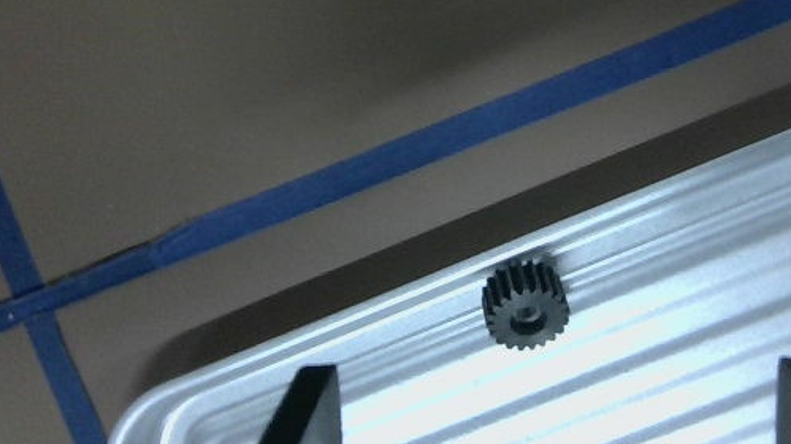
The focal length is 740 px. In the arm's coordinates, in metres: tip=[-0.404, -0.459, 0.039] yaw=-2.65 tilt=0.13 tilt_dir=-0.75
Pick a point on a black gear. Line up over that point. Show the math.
Black gear: at (525, 306)
Going straight down, the gripper lands at: (551, 343)
Error right in the picture ≈ -0.006 m
Error up in the picture ≈ 0.010 m
Picture right, in the arm's axes = (cos(yaw), sin(yaw)) = (cos(-2.65), sin(-2.65)) = (-0.882, -0.472)
Picture up, in the arm's axes = (-sin(yaw), cos(yaw)) = (0.472, -0.882)
Move = error right × picture right + error up × picture up = -0.006 × (-0.882, -0.472) + 0.010 × (0.472, -0.882) = (0.010, -0.006) m
Goal = tip + move = (-0.404, -0.459) + (0.010, -0.006) = (-0.394, -0.465) m
Length of the move = √(0.010² + (-0.006)²) = 0.012 m
Already lined up (within 0.02 m)? 0.012 < 0.02, so yes
